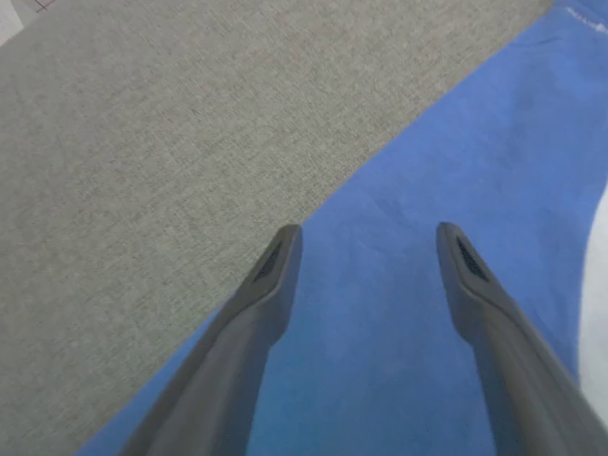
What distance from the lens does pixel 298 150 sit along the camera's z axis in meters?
0.128

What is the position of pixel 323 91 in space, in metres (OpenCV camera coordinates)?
(0.007, -0.052, 0.131)

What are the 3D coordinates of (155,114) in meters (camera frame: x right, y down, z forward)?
(-0.058, -0.045, 0.146)

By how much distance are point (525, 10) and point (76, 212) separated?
188mm

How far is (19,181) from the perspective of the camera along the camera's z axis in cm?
15.5

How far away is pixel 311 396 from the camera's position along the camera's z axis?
0.107 m

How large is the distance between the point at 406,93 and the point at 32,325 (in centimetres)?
15.9

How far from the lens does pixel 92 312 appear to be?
13.4 cm

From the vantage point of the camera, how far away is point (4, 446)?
132mm

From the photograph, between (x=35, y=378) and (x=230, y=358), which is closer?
(x=230, y=358)

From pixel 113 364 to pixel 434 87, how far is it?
147 mm

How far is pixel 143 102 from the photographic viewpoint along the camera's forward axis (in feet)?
0.489

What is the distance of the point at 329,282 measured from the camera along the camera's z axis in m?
0.115

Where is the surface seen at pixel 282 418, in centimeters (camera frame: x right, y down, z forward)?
(-0.6, 5.6, 10.8)

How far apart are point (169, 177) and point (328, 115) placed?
63 millimetres

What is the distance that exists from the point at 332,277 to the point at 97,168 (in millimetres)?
103

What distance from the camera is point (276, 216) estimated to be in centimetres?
12.5

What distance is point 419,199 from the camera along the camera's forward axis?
11.3 centimetres

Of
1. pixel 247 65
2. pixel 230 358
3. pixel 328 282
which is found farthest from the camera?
pixel 247 65

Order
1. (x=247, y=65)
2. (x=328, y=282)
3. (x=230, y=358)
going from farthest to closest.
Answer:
(x=247, y=65) > (x=328, y=282) > (x=230, y=358)

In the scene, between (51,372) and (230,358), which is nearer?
(230,358)

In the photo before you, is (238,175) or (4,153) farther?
(4,153)

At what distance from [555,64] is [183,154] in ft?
0.463
